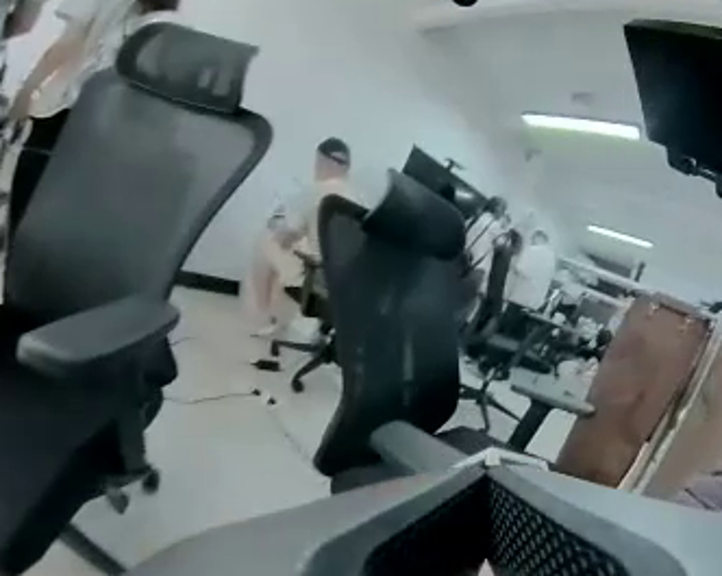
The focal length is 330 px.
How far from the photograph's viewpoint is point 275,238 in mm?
2104

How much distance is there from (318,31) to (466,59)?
5.082ft

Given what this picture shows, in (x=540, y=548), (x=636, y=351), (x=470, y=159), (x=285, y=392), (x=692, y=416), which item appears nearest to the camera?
(x=540, y=548)

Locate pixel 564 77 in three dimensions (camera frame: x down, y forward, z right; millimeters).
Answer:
(-1998, 2313, 1677)

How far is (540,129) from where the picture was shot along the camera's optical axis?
3.388m

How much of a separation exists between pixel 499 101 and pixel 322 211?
3630 mm

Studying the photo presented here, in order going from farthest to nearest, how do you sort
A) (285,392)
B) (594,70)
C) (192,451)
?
(594,70) → (285,392) → (192,451)

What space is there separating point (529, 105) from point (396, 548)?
158.69 inches

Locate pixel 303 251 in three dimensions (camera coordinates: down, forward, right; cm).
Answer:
(-20.0, 188.2, -31.6)

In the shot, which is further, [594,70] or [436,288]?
[594,70]

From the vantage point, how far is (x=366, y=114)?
8.837ft

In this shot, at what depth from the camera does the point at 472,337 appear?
183.2cm

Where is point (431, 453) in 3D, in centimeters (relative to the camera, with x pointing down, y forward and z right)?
(21.9, 40.0, 8.2)

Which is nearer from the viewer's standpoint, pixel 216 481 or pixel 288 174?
pixel 216 481

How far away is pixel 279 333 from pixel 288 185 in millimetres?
1183

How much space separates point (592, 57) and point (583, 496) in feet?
10.308

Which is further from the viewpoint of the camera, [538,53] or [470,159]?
[470,159]

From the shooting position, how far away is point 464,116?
3182 mm

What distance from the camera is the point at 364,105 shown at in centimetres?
265.7

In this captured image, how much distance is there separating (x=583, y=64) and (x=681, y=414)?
9.257ft

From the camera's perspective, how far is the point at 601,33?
1622 millimetres

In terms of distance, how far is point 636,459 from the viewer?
2.514 feet

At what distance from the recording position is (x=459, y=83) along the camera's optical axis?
3014mm
